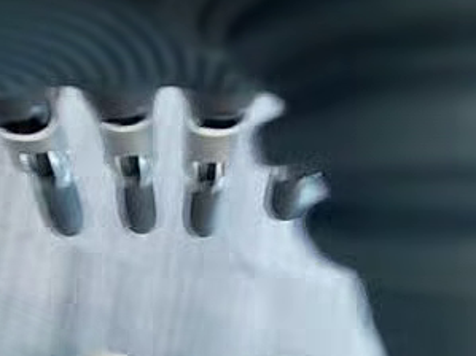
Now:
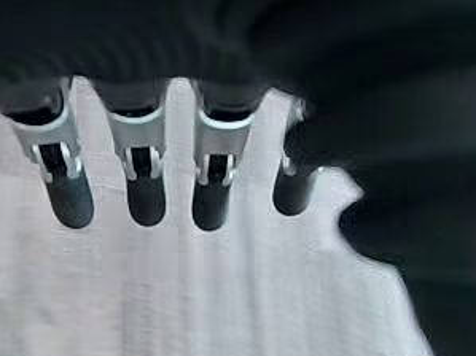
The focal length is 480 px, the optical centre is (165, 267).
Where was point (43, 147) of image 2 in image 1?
on the gripper
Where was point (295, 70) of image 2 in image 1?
on the gripper
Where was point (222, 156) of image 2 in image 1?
on the gripper
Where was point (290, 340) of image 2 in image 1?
hidden
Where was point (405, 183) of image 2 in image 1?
on the gripper
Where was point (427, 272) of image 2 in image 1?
on the gripper
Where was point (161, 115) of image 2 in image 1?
moved
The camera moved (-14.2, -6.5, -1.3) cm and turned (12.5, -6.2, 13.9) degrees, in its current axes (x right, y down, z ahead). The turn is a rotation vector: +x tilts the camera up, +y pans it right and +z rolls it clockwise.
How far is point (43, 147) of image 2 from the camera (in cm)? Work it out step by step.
Same point in image 1: it moves with the camera, so can't triangulate
Estimated depth ≈ 13.9 cm
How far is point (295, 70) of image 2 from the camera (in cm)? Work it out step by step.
Same point in image 1: it moves with the camera, so can't triangulate
Estimated depth ≈ 6.9 cm
